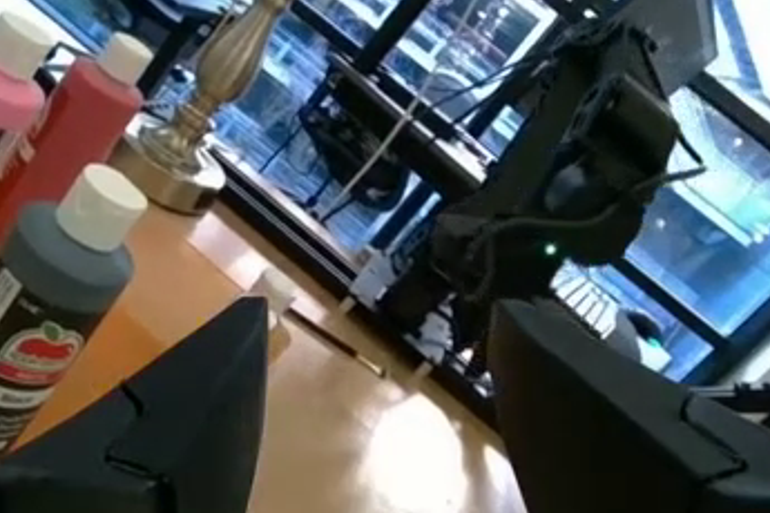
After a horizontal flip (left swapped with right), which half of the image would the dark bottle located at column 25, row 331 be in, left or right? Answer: right
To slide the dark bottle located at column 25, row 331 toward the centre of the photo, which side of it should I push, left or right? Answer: left
